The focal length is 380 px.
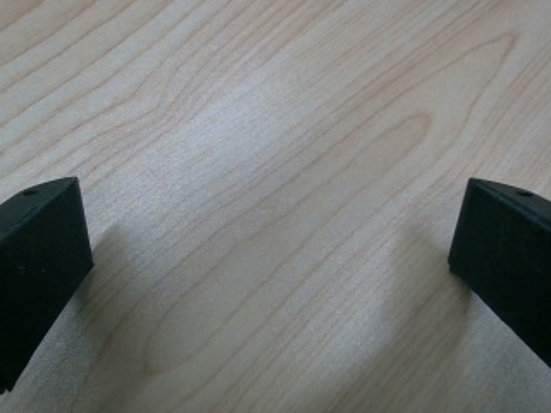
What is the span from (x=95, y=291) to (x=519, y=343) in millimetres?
103

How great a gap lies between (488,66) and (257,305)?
4.19 inches

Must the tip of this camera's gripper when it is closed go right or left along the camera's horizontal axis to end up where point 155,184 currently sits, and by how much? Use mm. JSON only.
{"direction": "left", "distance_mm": 29}

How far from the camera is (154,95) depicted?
0.366 feet

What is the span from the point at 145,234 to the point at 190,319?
0.025 m

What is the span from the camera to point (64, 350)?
0.274 feet

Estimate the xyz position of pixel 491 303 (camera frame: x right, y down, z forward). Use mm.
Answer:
(43, 19, 78)

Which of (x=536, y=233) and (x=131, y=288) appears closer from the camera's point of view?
(x=536, y=233)

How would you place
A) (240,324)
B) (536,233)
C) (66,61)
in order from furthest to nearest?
(66,61)
(240,324)
(536,233)

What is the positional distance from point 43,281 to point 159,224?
0.037 meters

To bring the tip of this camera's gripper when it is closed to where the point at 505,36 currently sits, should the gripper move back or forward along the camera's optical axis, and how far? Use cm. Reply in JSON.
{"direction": "forward", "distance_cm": 2.3}

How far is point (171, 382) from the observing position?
3.28 inches

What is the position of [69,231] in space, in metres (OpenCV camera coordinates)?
(-0.041, 0.005, 0.071)

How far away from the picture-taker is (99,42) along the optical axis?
11.7cm

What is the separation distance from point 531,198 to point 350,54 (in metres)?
0.073

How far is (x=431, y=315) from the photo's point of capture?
0.094 meters

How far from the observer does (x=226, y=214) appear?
0.326 ft

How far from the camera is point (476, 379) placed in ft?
0.294

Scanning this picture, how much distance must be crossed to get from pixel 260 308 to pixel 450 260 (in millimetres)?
50

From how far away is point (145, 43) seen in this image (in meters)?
0.119

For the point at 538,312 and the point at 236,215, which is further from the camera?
the point at 236,215

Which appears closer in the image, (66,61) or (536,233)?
(536,233)

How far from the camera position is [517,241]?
0.230 ft

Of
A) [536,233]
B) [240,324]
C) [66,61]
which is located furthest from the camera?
[66,61]

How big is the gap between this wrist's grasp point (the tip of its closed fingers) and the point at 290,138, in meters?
0.017

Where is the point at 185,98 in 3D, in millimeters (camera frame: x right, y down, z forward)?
(-28, -33, 112)

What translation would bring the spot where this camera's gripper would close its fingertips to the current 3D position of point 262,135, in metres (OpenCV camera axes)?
(0.000, -0.016, 0.002)
